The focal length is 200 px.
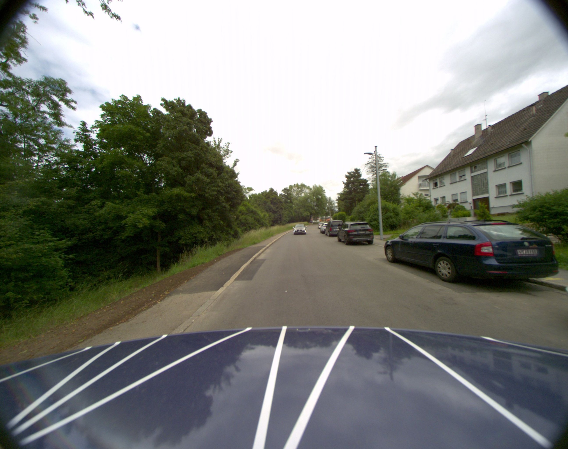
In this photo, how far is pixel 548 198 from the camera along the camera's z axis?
17.6 metres

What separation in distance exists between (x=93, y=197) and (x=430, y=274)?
19.4m

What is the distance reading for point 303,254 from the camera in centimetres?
1332

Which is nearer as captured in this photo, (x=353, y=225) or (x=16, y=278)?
(x=16, y=278)

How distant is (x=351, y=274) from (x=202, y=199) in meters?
12.5

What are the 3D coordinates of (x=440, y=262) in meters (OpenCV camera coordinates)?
(3.94, 0.90, 5.05)

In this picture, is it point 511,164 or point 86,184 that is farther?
point 511,164

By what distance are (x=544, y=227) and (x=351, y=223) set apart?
149ft

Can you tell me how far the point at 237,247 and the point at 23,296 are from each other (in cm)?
990

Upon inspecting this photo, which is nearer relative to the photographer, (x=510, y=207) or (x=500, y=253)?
(x=500, y=253)

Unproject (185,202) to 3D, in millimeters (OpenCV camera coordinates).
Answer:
(-6638, -1595, 13331)

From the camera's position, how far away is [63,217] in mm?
11326

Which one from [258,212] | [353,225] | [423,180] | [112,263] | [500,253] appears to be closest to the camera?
[500,253]

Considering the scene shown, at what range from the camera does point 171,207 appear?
14096mm

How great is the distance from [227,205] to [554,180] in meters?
28.4

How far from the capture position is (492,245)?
4.61 meters

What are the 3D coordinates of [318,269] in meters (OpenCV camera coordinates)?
(1.52, 1.92, 8.94)

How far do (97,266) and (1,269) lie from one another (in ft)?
21.1

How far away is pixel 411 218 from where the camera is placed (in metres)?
26.5

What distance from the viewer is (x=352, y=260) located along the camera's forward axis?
35.4ft

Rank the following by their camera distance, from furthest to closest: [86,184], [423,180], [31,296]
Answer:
[423,180]
[86,184]
[31,296]

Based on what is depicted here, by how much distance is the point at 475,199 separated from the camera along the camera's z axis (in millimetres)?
23899

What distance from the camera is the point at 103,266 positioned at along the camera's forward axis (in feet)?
42.8
